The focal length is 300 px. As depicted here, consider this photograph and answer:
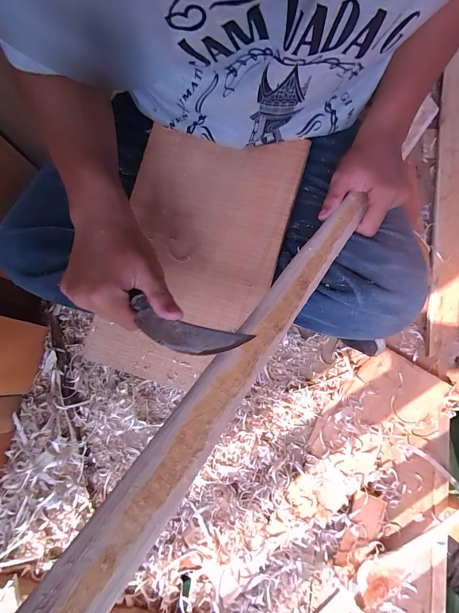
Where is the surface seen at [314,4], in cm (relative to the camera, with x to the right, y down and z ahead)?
(5.6, -19.8, 20.0)

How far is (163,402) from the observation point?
520 mm

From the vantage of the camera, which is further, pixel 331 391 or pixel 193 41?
pixel 331 391

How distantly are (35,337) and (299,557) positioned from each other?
0.550m

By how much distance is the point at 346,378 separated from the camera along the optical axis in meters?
0.513

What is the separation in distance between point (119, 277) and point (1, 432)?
42.0 centimetres

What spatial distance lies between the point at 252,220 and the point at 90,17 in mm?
259

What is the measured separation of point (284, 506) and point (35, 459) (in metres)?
0.396

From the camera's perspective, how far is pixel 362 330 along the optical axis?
0.345 metres

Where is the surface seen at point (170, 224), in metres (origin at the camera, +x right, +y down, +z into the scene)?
(-0.074, -0.102, 0.378)

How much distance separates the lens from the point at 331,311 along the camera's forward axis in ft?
1.144

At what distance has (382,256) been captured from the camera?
32.9cm

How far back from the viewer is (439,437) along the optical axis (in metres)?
0.495

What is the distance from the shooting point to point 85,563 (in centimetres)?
14.2

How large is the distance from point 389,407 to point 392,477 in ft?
0.354

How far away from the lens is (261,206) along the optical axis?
36.3cm

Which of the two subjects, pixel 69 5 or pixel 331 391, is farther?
pixel 331 391

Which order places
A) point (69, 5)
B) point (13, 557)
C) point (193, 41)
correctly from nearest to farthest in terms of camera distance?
point (193, 41) → point (69, 5) → point (13, 557)

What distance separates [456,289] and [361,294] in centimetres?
31.7

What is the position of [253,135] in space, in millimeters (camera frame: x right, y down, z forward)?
(25, -180, 321)

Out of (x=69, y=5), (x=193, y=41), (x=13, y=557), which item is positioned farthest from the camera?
(x=13, y=557)

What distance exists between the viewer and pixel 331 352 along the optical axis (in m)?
0.525

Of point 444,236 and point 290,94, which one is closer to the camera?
point 290,94
